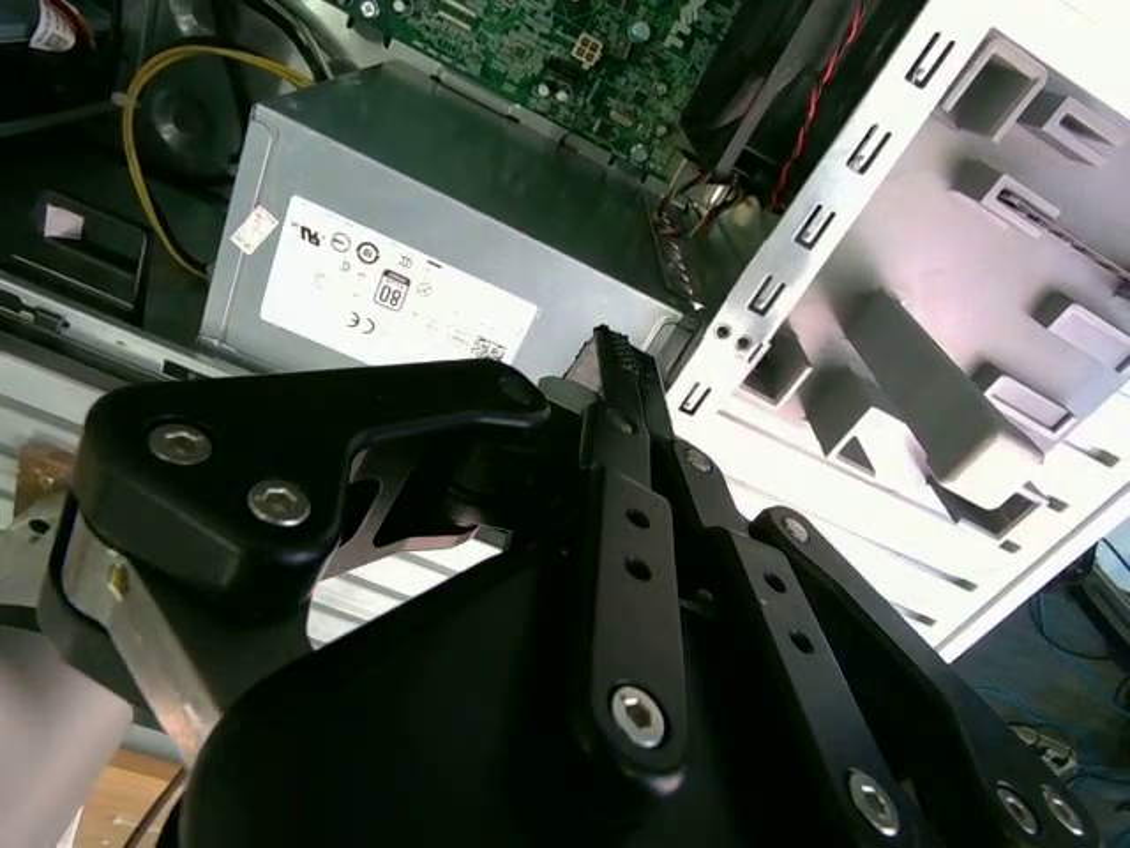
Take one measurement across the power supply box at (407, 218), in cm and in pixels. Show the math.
Physical span ≈ 14.8 cm
Opposite edges: (228, 213), (648, 226)
Span in pixels = √((648 - 228)² + (226 - 213)²) = 420 px
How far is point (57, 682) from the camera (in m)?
0.377
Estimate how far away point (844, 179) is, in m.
0.174
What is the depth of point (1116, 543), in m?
1.260
